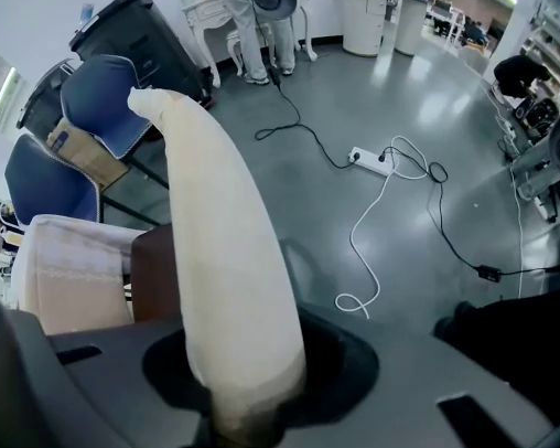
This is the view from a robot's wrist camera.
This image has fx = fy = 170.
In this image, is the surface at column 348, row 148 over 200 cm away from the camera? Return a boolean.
False
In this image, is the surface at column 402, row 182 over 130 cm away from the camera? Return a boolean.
False
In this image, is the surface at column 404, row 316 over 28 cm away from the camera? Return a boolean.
True
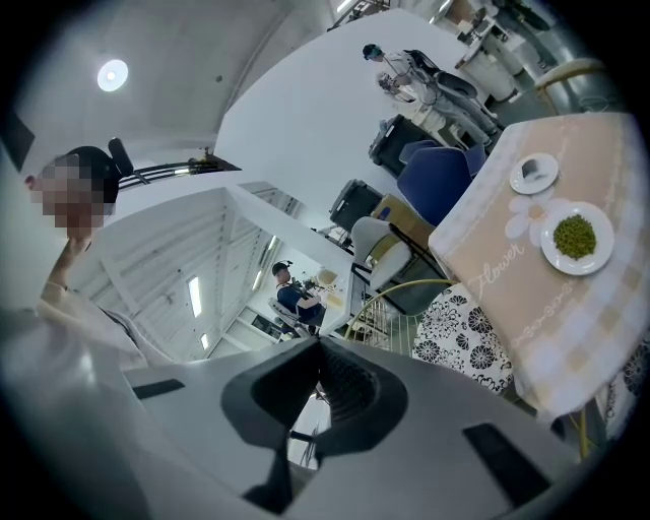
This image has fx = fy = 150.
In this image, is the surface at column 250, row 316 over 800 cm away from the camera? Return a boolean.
False
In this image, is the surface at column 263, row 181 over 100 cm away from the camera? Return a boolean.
True
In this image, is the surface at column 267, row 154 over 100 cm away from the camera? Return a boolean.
True
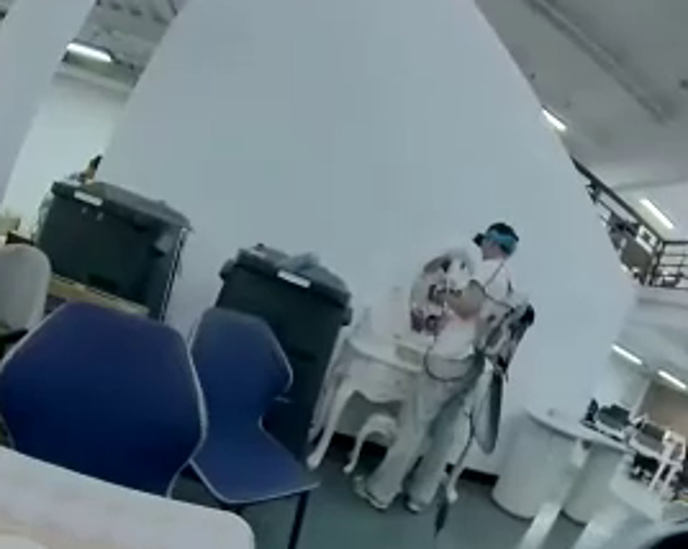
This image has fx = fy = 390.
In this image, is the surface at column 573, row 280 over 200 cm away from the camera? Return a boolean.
True
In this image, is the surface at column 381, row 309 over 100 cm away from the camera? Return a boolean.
True
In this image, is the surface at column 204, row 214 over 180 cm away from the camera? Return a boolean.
True
